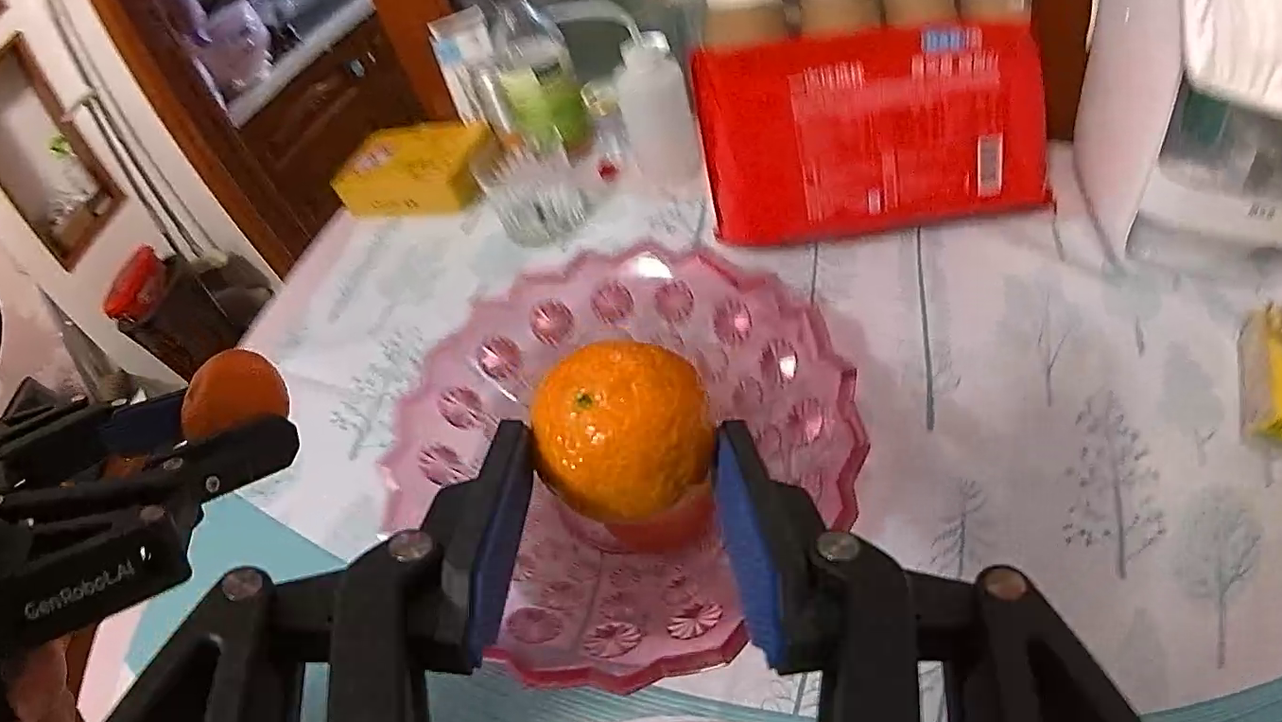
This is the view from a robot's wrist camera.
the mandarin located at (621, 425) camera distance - 11 cm
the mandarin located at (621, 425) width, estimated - 4 cm
